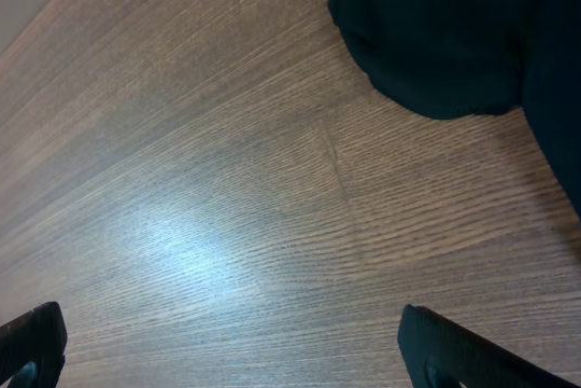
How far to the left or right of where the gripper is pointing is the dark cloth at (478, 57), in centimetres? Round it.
right: 11 cm
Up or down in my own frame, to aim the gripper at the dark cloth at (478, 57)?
up
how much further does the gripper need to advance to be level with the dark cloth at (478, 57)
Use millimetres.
about 106 mm
